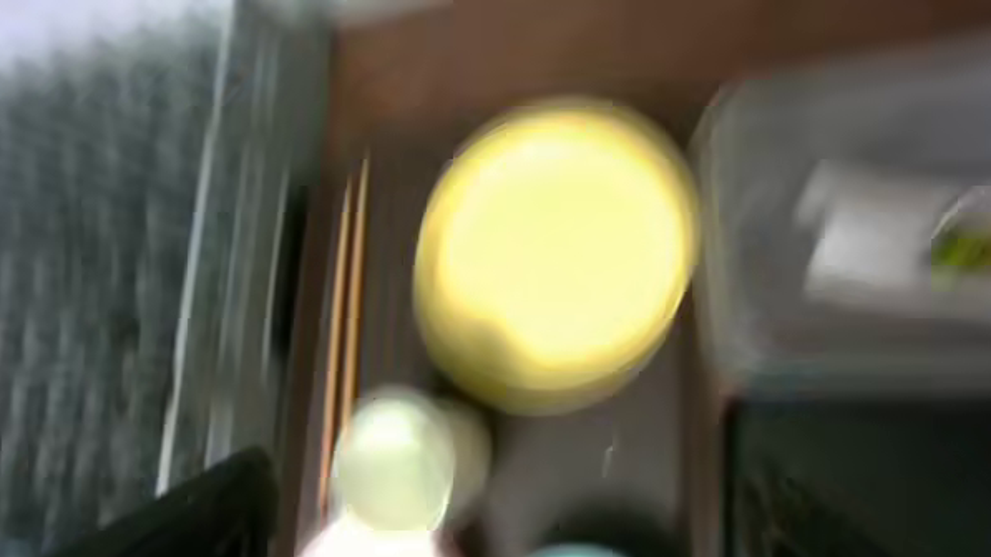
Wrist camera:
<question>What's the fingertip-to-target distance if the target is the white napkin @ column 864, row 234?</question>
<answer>Approximately 28.6 centimetres.</answer>
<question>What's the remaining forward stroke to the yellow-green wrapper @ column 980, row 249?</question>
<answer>Approximately 18.5 centimetres.</answer>
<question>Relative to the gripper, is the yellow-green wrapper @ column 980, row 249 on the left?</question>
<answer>No.</answer>
